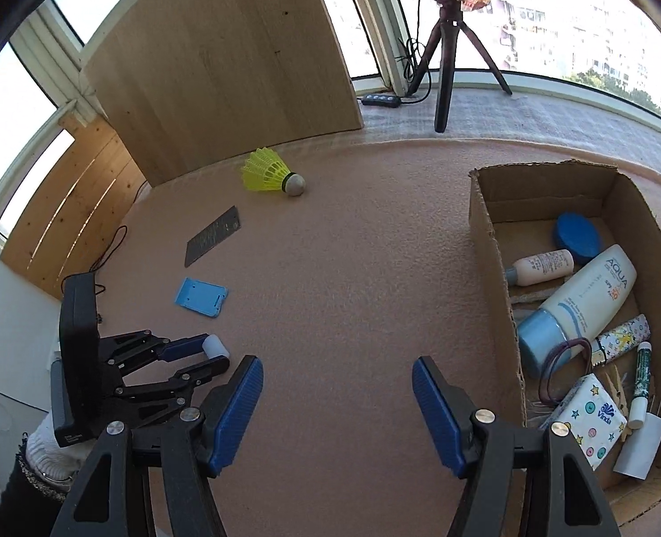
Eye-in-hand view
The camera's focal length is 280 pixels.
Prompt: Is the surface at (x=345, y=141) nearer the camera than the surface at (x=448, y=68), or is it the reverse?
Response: The surface at (x=448, y=68).

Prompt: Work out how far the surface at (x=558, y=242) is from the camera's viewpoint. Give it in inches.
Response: 6.8 inches.

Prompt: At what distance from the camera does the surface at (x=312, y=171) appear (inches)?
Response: 13.6 inches.

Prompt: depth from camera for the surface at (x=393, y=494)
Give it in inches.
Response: 5.5 inches.

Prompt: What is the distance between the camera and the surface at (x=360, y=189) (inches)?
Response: 11.7 inches.

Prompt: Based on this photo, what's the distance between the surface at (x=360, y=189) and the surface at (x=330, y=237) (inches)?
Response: 2.7 inches.

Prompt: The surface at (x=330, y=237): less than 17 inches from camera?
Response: Yes.

